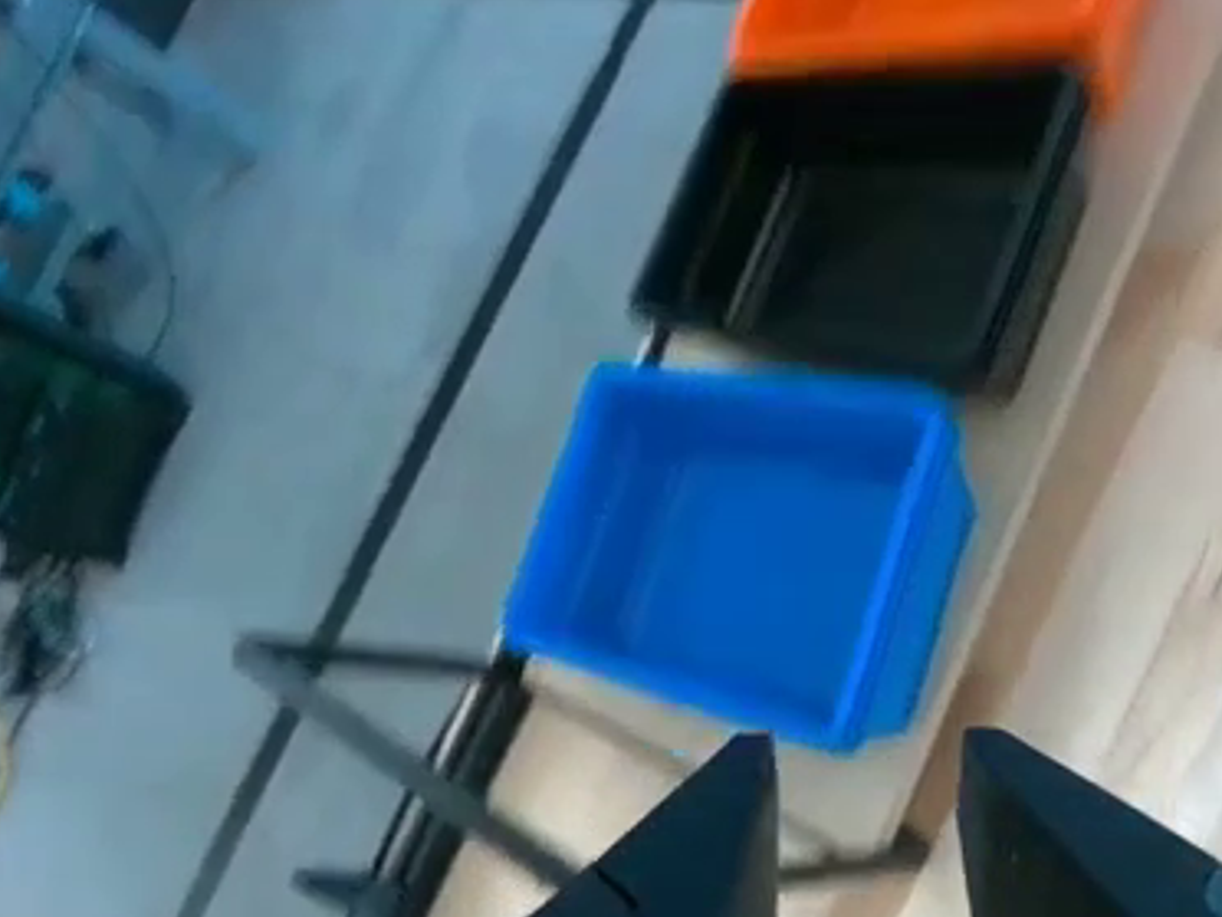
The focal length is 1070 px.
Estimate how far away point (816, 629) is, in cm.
40.4
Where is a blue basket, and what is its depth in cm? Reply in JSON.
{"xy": [740, 586], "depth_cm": 42.8}
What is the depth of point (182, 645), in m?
2.359
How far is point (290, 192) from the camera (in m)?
2.673
